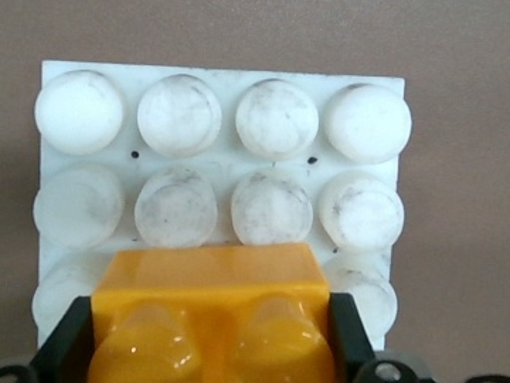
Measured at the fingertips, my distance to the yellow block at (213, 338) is 2 cm.
